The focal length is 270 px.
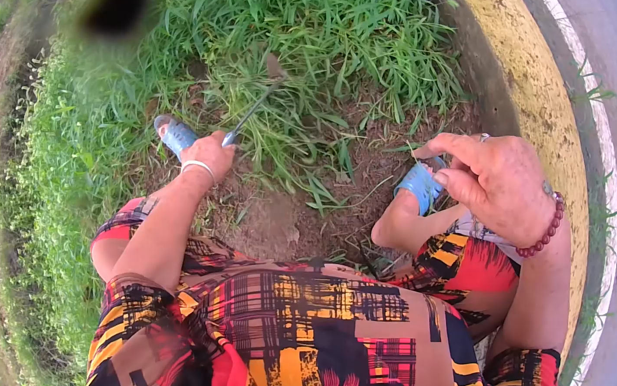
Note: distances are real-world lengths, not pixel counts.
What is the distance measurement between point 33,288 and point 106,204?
316.5 centimetres

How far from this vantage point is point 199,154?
1.355 feet

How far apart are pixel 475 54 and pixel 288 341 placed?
700 mm

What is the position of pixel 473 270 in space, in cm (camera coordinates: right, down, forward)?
(19.3, 8.7, 25.9)

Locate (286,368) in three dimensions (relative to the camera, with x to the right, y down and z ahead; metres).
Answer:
(-0.013, 0.135, 0.175)

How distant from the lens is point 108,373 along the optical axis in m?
0.124

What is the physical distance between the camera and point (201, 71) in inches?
29.52

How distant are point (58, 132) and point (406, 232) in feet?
5.901

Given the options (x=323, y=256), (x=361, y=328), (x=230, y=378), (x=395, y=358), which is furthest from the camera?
(x=323, y=256)

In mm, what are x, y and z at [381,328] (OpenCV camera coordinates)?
(68, 121, 214)

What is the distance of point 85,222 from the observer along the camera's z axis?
34.06 inches

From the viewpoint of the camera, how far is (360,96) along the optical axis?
0.661m

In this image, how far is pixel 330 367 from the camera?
0.181m

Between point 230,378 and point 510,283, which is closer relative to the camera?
point 230,378

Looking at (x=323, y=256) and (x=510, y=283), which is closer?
(x=510, y=283)

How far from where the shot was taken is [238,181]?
71.2 cm

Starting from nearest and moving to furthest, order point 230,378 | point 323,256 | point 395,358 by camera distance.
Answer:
point 230,378 → point 395,358 → point 323,256

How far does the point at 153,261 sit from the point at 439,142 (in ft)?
1.089

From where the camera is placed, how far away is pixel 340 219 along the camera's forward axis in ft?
2.190

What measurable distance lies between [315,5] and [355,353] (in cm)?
74.6

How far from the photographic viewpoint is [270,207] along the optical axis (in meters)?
0.696

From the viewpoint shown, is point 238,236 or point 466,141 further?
point 238,236

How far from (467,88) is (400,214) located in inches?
15.71
